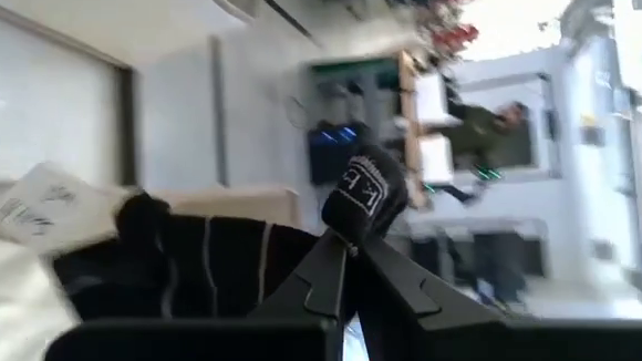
deeper object, point (282, 41) vs point (316, 65) - point (316, 65)
the white lettering at pixel (373, 186) camera range - 0.3 ft
point (414, 247) depth estimate - 12.4 ft
camera-to-point (319, 158) distance - 10.2 ft
